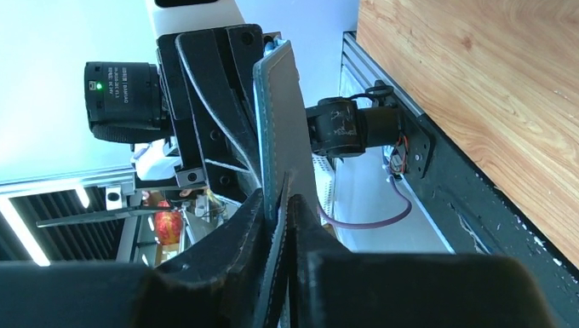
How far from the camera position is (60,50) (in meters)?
0.704

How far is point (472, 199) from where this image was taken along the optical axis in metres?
0.420

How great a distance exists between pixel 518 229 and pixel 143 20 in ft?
2.294

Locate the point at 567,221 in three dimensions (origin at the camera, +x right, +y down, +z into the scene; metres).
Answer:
(0.231, 0.048, 0.300)

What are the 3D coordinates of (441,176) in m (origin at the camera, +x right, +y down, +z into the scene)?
(0.201, 0.017, 0.480)

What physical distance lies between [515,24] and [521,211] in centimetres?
17.8

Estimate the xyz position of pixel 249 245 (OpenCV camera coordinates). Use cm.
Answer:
(-1.0, 2.0, 8.9)

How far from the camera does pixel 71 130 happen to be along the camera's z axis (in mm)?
812

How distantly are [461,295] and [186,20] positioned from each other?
0.766 ft

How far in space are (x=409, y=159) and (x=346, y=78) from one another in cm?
32.5

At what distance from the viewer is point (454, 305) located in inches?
1.24

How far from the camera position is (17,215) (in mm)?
2819

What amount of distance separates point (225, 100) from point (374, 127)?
0.381 metres

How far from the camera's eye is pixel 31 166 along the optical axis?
847 mm

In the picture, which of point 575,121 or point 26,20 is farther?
point 26,20

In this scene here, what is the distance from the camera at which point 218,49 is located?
0.210m

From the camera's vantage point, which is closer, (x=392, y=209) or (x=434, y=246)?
(x=434, y=246)

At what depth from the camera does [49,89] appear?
747 millimetres

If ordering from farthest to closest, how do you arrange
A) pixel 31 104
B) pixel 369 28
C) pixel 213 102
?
pixel 31 104, pixel 369 28, pixel 213 102

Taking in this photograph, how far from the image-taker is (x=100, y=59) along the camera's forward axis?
729 mm

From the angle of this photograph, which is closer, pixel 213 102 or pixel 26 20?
pixel 213 102

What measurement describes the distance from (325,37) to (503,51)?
19.30 inches

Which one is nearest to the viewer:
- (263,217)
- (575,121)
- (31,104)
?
(263,217)
